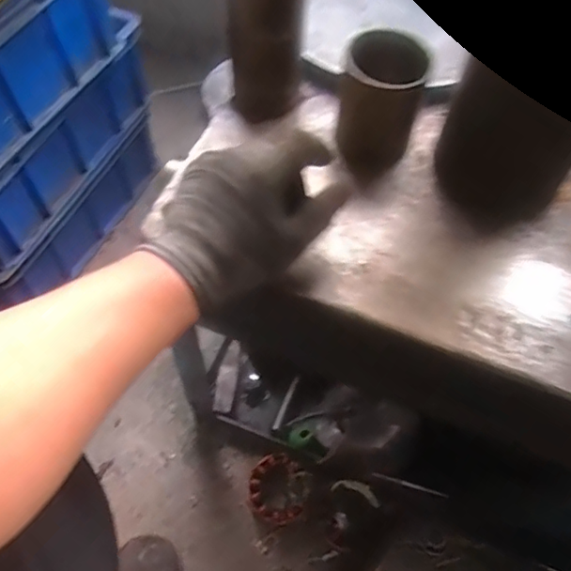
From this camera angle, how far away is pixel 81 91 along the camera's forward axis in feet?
2.484

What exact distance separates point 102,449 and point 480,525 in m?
0.526

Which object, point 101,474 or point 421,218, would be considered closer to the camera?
point 421,218

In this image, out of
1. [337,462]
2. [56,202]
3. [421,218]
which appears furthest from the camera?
[56,202]

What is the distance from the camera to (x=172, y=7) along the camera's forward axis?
1192 mm

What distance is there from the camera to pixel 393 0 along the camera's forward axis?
0.579m

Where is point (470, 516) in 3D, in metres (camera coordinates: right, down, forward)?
(0.247, 0.309, 0.747)

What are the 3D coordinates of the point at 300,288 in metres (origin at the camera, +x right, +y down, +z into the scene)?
(0.011, 0.002, 0.418)

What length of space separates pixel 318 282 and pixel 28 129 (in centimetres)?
48.7

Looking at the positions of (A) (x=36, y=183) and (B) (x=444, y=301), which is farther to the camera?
(A) (x=36, y=183)

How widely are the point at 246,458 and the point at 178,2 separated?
953mm

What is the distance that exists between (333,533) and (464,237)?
0.439 metres

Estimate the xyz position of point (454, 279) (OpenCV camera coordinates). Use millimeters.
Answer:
(131, -5, 436)

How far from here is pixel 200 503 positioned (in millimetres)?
760

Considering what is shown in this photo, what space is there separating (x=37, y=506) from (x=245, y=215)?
0.205 meters

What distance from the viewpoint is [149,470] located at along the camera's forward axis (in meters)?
0.776

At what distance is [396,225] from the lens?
1.506 feet

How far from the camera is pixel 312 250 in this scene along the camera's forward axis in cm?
43.4

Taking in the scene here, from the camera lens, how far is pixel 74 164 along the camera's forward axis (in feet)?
2.707

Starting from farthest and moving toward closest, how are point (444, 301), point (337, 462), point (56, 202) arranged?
point (56, 202) → point (337, 462) → point (444, 301)

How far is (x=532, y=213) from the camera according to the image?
465mm

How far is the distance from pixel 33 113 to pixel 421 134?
19.26 inches

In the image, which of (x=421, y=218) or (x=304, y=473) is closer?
(x=421, y=218)
